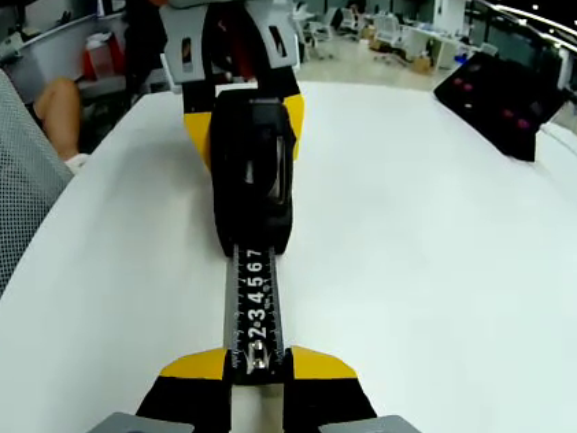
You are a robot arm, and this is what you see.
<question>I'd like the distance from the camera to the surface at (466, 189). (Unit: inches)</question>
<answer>9.4 inches</answer>
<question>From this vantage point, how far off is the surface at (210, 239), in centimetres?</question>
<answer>19.2 centimetres</answer>
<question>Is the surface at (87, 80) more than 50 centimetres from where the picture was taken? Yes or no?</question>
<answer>Yes</answer>
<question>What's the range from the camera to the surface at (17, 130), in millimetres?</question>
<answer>184 millimetres</answer>
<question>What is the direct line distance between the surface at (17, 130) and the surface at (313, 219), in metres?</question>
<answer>0.300 metres</answer>
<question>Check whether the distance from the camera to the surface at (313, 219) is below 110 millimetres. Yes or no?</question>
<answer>No</answer>
